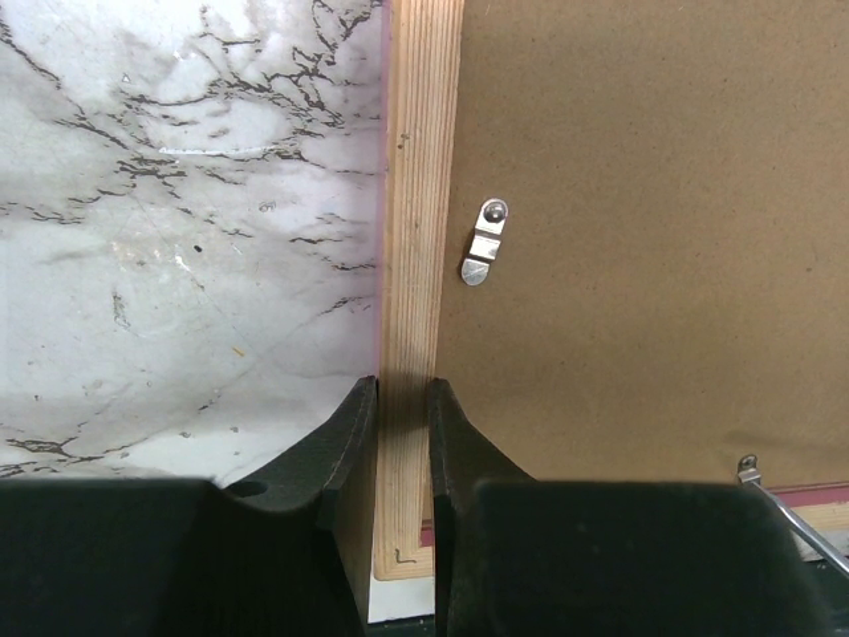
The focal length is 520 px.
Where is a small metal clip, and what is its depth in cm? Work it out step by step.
Location: (484, 246)
Opposite edges: (470, 285), (499, 199)
Size in pixels = √((499 − 470)² + (285 − 199)²) = 91 px
Actual size ≈ 2.4 cm
Depth = focal length × actual size ÷ size in pixels = 520 × 2.4 ÷ 91 = 13.7 cm
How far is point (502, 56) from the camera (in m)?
0.120
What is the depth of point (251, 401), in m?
0.160
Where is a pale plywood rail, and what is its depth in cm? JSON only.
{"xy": [426, 25], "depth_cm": 10.6}
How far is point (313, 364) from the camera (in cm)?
15.9
